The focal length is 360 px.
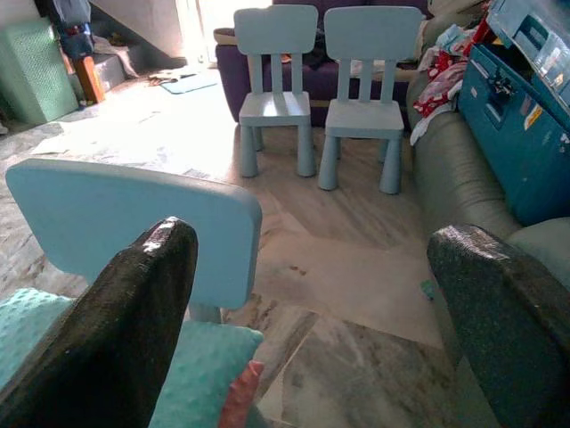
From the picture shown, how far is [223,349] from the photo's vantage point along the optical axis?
0.47 m

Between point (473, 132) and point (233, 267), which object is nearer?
point (233, 267)

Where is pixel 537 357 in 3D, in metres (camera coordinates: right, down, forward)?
(0.044, 0.025, 0.063)

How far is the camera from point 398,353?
965mm

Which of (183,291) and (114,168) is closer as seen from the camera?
(183,291)

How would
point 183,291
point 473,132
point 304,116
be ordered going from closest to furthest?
point 183,291 < point 473,132 < point 304,116

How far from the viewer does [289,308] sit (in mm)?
1089

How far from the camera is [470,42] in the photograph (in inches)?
40.88

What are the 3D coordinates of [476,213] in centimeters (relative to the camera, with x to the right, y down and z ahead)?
(38.4, 0.4, 73.4)

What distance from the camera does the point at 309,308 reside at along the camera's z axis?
108.4 centimetres

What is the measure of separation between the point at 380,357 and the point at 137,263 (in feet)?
3.29

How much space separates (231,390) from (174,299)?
1.362 feet

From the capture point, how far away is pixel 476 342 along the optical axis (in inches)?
3.20

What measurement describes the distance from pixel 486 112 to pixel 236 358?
773mm

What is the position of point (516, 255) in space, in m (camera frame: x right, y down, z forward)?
(0.048, 0.009, 0.076)

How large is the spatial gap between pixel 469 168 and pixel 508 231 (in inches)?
9.58

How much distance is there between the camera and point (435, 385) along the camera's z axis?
0.90m

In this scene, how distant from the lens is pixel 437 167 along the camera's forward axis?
968 mm

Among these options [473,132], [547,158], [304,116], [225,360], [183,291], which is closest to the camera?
[183,291]

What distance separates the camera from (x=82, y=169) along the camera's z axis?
1.513ft

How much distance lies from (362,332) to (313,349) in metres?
0.15

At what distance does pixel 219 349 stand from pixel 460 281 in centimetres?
42.9
